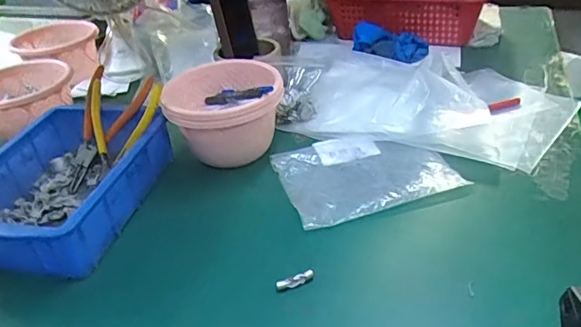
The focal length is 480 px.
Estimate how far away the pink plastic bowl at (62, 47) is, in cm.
87.4
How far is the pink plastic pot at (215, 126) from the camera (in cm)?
63.4
